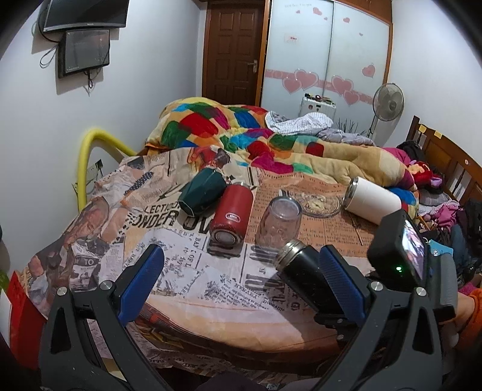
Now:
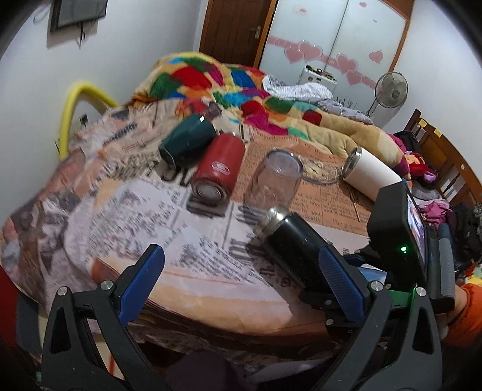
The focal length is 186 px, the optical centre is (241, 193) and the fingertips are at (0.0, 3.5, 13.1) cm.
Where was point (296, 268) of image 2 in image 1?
[311, 294]
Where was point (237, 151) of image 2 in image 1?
[245, 201]
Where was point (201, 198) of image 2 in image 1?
[219, 242]
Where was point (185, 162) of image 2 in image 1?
[203, 212]
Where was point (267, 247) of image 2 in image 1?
[285, 277]
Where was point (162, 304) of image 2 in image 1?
[190, 330]
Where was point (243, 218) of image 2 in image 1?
[256, 256]
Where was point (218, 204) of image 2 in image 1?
[233, 246]
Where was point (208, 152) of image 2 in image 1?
[220, 204]
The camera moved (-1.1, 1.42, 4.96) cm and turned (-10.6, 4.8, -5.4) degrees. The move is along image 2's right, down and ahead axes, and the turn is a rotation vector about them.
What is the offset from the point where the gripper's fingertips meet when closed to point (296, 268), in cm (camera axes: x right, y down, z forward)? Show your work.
In image 1: (311, 294)
Lens distortion: too large to triangulate
Depth by eye ≈ 18.5 cm
Right of the camera ≈ 6.1 cm
Down from the camera ≈ 8.2 cm
Offset = (right, down, depth) - fingertips = (6.1, 8.2, 18.5) - (0.0, 3.5, 13.1) = (6.1, 4.7, 5.4) cm
Is that point where the fingertips would close? no
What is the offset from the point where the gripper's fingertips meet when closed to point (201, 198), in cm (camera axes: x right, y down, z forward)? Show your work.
In image 1: (219, 242)
Lens distortion: small
Without the rotation = (219, 242) rotated by (10.6, -4.8, 5.4) degrees = (201, 204)
Disparity in y = 204 - 198 = 6 px, too small to triangulate
Depth by eye ≈ 25.6 cm
Right of the camera = (x - centre x) · depth / focal length = (201 - 241) · 25.6 / 186 = -5.5 cm
Down from the camera = (y - centre y) · depth / focal length = (198 - 193) · 25.6 / 186 = 0.7 cm
Offset = (right, down, depth) - fingertips = (-5.5, 0.7, 25.6) - (0.0, 3.5, 13.1) = (-5.5, -2.8, 12.5) cm
Is that point where the fingertips would close? no
